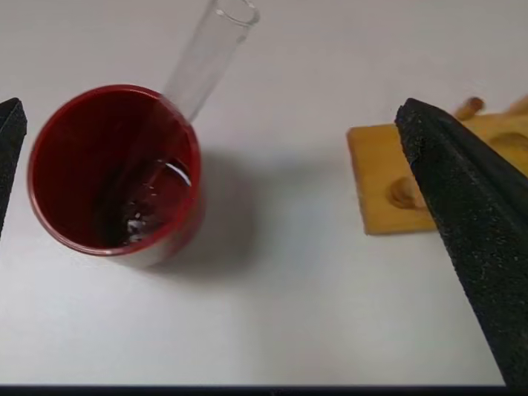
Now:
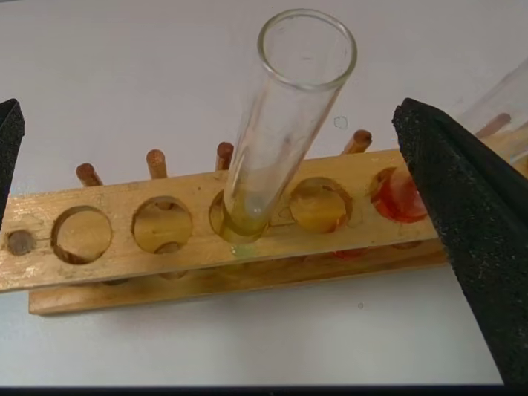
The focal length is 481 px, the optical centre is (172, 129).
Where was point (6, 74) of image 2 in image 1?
[281, 18]
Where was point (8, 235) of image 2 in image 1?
hidden
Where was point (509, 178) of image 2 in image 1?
on the gripper
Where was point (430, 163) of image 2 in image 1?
on the gripper
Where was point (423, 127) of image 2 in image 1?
on the gripper
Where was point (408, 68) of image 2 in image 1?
out of view
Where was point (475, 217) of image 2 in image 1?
on the gripper
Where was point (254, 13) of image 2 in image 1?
out of view
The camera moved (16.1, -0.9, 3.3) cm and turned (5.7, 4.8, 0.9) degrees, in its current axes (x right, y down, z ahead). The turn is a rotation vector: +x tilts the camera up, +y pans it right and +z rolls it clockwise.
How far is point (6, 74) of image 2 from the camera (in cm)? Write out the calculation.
Match in image 1: (281, 18)
Lens distortion: small
Without the rotation = (281, 18) rotated by (-5.7, -4.8, -0.9) degrees = (236, 67)
Disparity in x = 236 − 6 = 230 px
Pixels from centre = 236 − 172 = 64 px
Depth = (focal length × move right − pixels from centre × move ahead) ÷ disparity = (481 × 16.1 − 64 × 3.3) ÷ 230 = (7744.1 − 211.2) ÷ 230 = 7532.9 ÷ 230 = 32.8 cm
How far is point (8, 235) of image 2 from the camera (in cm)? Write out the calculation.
Match in image 1: hidden, so can't triangulate
Depth by eye ≈ 17.9 cm
